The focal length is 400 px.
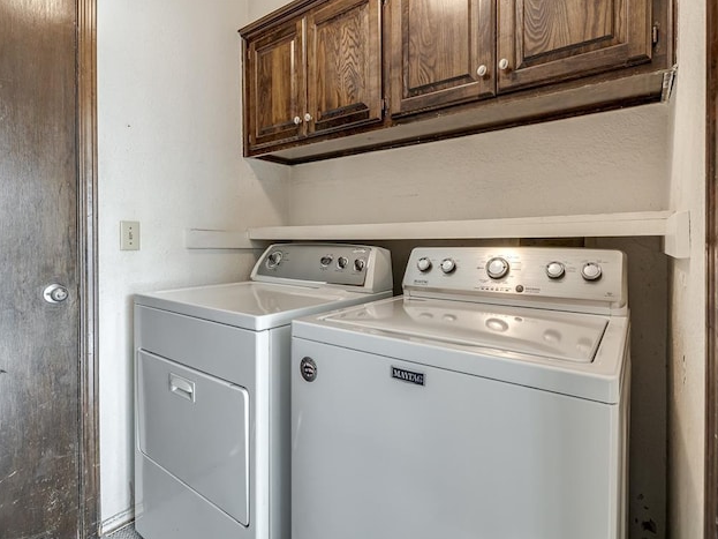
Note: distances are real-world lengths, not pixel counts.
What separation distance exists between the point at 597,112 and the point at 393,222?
872 millimetres

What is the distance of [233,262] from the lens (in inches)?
76.8

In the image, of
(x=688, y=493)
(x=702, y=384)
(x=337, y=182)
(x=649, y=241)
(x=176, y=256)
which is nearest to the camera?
(x=702, y=384)

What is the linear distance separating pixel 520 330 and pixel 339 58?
1.27 meters

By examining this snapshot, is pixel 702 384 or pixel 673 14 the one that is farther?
pixel 673 14

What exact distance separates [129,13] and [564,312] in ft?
6.20

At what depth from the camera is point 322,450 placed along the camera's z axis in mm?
985

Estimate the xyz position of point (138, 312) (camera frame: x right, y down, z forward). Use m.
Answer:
(-0.81, 0.16, 1.46)

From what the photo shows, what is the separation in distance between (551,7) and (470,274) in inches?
31.8

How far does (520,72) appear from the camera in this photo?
1220 mm

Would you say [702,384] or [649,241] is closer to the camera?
[702,384]

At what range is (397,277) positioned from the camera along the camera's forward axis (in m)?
1.83

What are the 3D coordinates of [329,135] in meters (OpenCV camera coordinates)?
(-0.13, -0.56, 1.67)

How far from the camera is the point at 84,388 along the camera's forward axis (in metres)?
1.43

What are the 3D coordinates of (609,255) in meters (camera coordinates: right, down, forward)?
(0.72, -0.04, 1.16)

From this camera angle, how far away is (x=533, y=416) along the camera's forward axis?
70cm

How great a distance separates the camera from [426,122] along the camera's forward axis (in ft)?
4.94

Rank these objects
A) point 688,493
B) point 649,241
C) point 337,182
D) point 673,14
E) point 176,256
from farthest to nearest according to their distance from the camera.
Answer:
point 337,182 > point 176,256 > point 649,241 > point 673,14 > point 688,493

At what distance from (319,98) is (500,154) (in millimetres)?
768

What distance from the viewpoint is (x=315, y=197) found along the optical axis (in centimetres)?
214

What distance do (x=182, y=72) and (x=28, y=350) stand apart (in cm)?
124

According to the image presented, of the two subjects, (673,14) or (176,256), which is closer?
(673,14)

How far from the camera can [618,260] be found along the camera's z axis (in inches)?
44.7
